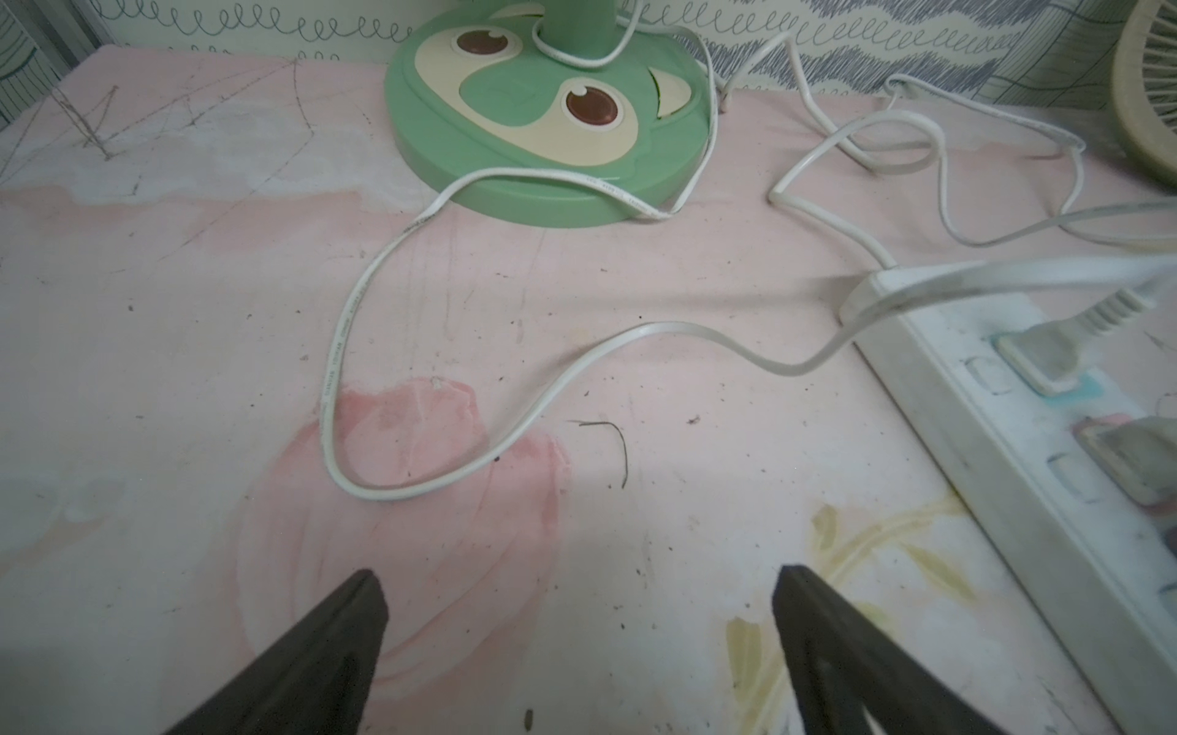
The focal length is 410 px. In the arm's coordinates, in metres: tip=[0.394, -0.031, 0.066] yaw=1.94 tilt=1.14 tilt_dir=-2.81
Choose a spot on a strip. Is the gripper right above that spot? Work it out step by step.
Strip: at (1020, 478)
Spot straight below the gripper: (570, 627)
Error right in the picture ~ 0.164 m
Error up in the picture ~ 0.041 m
Picture right, in the arm's axes = (cos(yaw), sin(yaw)) = (cos(1.94), sin(1.94)) = (-0.361, 0.933)
Picture up, in the arm's axes = (-sin(yaw), cos(yaw)) = (-0.933, -0.361)
Move = error right * picture right + error up * picture up = 0.164 * (-0.361, 0.933) + 0.041 * (-0.933, -0.361) = (-0.097, 0.138) m
New position = tip + move = (0.394, -0.031) + (-0.097, 0.138) = (0.297, 0.107) m
Distance to move = sqrt((-0.097)**2 + 0.138**2) = 0.169 m
Lined up (within 0.02 m)? 0.169 >= 0.02, so no
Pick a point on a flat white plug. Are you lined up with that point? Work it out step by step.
Flat white plug: at (1046, 356)
Spot straight below the gripper: (570, 627)
Error right in the picture ~ 0.198 m
Error up in the picture ~ 0.087 m
Picture right, in the arm's axes = (cos(yaw), sin(yaw)) = (cos(1.94), sin(1.94)) = (-0.361, 0.933)
Picture up, in the arm's axes = (-sin(yaw), cos(yaw)) = (-0.933, -0.361)
Move = error right * picture right + error up * picture up = 0.198 * (-0.361, 0.933) + 0.087 * (-0.933, -0.361) = (-0.153, 0.153) m
New position = tip + move = (0.394, -0.031) + (-0.153, 0.153) = (0.241, 0.122) m
Distance to move = sqrt((-0.153)**2 + 0.153**2) = 0.216 m
Lined up (within 0.02 m)? 0.216 >= 0.02, so no
